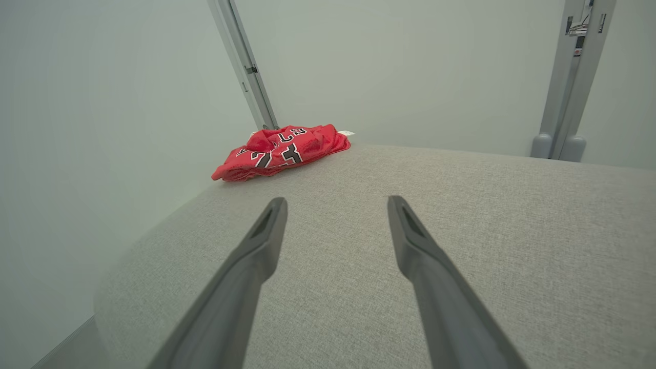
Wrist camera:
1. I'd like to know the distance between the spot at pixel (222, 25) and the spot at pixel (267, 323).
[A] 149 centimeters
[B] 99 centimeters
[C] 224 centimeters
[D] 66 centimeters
[B]
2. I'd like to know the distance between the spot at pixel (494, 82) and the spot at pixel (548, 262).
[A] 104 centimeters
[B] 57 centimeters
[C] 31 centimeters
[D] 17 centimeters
[B]
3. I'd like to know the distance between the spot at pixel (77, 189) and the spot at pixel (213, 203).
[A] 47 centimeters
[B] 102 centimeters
[A]
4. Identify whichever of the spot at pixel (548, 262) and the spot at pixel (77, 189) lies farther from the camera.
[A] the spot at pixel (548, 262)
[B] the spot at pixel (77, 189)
[B]
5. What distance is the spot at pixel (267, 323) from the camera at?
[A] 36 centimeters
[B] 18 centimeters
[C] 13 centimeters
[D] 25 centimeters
[D]
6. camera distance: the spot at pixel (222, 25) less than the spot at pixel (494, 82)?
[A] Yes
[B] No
[B]
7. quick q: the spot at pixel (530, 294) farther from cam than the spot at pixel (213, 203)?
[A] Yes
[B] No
[B]
